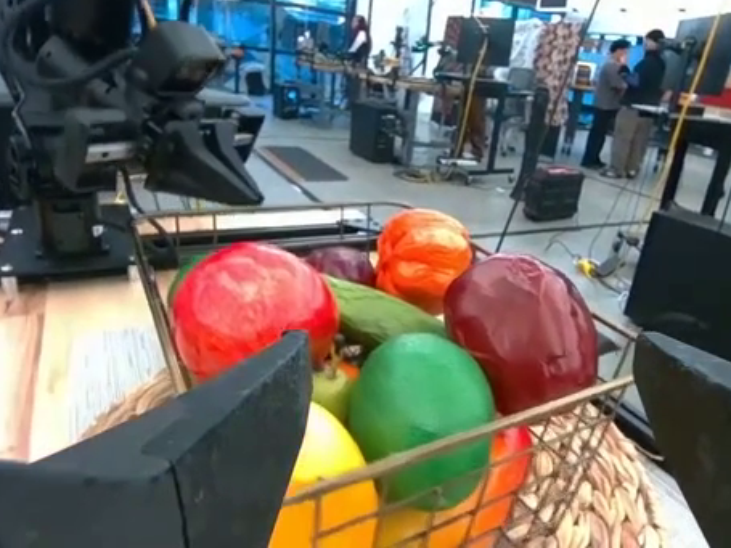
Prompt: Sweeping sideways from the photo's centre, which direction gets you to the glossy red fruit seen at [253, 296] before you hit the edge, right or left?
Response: left

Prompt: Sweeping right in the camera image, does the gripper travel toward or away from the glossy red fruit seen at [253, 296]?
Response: away from

